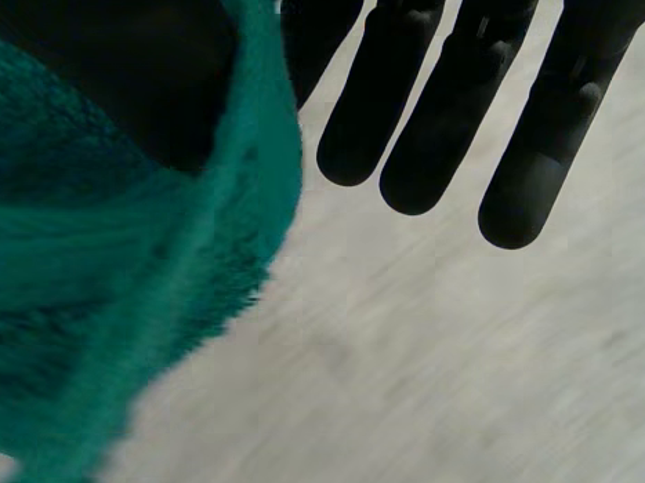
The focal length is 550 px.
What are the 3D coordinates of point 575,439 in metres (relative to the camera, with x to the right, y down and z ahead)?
(0.290, 0.227, 0.614)

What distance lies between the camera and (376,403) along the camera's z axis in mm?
595

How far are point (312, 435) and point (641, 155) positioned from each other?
0.583 m

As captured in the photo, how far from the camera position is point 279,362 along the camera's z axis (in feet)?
1.943

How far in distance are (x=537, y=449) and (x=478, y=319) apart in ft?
0.513

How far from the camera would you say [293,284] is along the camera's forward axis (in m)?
0.622

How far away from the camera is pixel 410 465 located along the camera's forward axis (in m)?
0.577

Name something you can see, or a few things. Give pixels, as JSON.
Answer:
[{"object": "towel", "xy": [58, 262]}]

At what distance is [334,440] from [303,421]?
0.039 metres

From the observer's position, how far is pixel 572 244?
0.685 m

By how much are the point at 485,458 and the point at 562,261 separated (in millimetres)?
261

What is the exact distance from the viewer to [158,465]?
1.786ft

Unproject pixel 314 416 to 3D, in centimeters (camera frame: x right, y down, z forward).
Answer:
(-0.8, 18.5, 58.0)

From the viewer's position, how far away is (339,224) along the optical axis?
651mm

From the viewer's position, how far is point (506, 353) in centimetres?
63.3
